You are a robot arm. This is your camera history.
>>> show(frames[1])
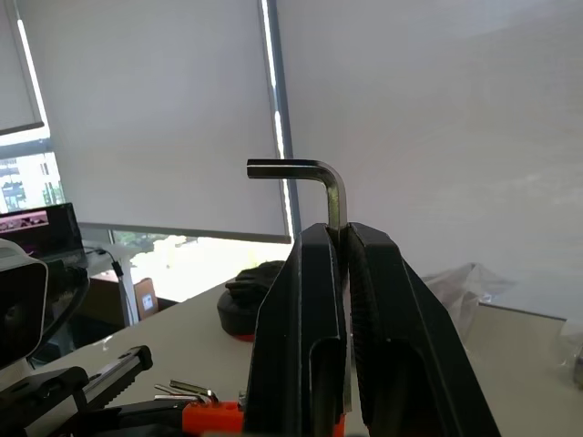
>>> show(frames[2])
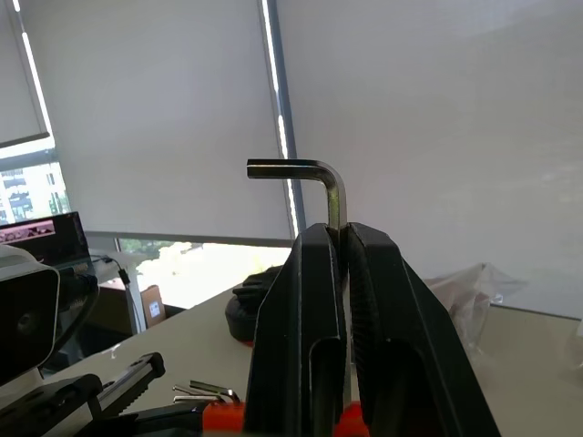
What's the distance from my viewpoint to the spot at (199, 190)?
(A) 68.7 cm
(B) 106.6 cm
(B) 106.6 cm
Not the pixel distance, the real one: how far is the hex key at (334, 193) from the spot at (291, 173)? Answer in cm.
1.3 cm
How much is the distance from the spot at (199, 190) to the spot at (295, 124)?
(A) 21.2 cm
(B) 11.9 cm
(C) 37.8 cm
(C) 37.8 cm
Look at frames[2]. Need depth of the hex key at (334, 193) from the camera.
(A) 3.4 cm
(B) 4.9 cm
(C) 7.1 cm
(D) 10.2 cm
(D) 10.2 cm
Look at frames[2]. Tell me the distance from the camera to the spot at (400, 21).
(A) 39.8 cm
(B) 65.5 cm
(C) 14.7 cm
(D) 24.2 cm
(B) 65.5 cm
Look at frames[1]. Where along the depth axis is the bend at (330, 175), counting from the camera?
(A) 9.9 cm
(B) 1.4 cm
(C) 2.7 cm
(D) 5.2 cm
(A) 9.9 cm
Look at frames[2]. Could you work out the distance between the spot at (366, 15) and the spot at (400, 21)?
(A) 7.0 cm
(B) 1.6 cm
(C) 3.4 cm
(A) 7.0 cm
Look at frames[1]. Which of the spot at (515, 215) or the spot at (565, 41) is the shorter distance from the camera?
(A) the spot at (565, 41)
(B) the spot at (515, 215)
(A) the spot at (565, 41)
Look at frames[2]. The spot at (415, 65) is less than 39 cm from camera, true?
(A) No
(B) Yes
(A) No
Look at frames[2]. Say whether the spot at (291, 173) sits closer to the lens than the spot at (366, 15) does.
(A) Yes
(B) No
(A) Yes
